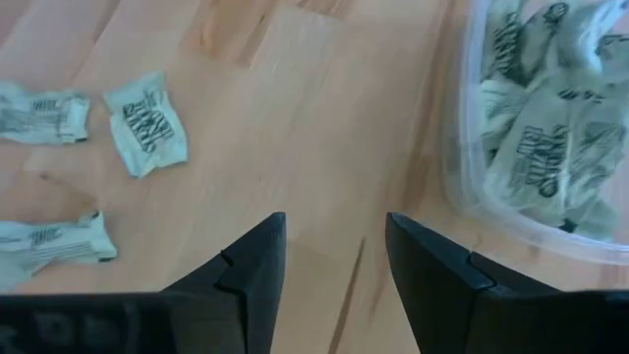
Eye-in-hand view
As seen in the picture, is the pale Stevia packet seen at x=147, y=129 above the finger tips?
yes

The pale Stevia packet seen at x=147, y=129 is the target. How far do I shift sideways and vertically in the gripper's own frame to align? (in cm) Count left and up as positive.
(9.4, 2.1)

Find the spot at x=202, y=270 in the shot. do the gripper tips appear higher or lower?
higher

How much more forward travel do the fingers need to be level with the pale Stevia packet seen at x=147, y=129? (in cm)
6.4

